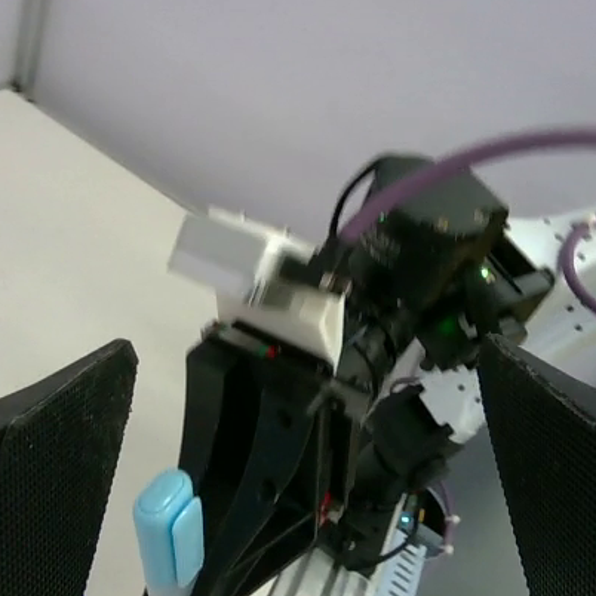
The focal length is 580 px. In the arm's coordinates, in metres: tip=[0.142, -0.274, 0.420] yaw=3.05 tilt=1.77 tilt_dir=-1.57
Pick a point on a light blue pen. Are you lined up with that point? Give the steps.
Light blue pen: pixel (168, 510)
Spot straight below the gripper: (194, 522)
Gap right in the picture ≈ -0.012 m
Gap up in the picture ≈ -0.004 m
Picture right, in the arm's axes = (cos(yaw), sin(yaw)) = (cos(3.05), sin(3.05)) = (-0.996, 0.091)
Picture up, in the arm's axes = (-sin(yaw), cos(yaw)) = (-0.091, -0.996)
Move = gap right · picture right + gap up · picture up = -0.012 · (-0.996, 0.091) + (-0.004) · (-0.091, -0.996) = (0.012, 0.003) m
New position = tip + move = (0.142, -0.274) + (0.012, 0.003) = (0.154, -0.271) m
Distance to move = √(0.012² + 0.003²) = 0.012 m
Lined up (within 0.02 m)? 0.012 < 0.02, so yes
